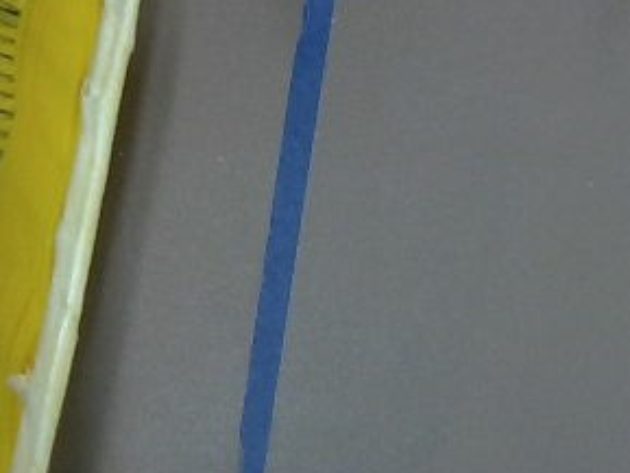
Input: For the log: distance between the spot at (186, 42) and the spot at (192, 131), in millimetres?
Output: Around 28 millimetres
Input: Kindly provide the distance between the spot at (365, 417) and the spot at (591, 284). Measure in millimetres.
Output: Around 88 millimetres
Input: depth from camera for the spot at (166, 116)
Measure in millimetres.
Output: Around 318 millimetres
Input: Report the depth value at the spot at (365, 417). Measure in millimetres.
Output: Around 343 millimetres
